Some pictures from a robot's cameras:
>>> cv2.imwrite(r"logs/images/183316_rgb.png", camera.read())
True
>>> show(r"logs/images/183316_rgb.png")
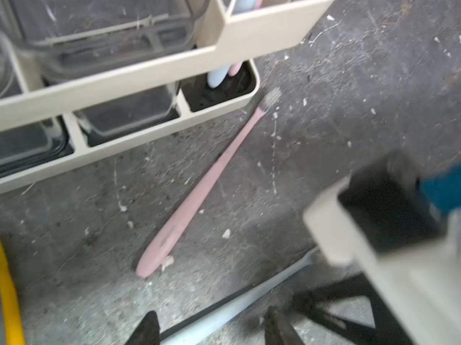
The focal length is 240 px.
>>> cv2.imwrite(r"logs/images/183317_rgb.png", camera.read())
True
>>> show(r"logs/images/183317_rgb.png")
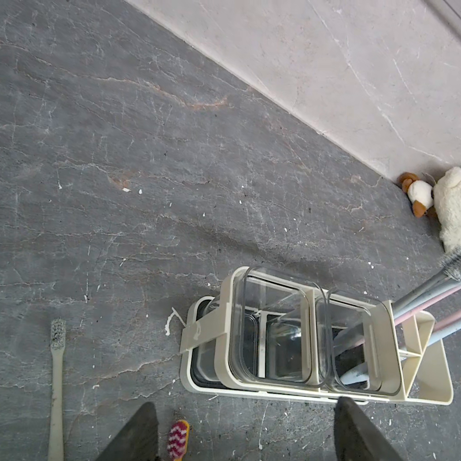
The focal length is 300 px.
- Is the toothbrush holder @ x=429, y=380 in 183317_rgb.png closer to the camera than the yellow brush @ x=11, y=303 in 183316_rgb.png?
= no
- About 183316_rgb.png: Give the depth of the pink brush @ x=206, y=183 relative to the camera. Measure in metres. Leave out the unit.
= 0.203
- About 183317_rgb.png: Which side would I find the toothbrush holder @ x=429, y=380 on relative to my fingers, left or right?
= right
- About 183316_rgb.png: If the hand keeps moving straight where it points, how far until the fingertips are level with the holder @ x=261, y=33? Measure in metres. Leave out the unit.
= 0.071
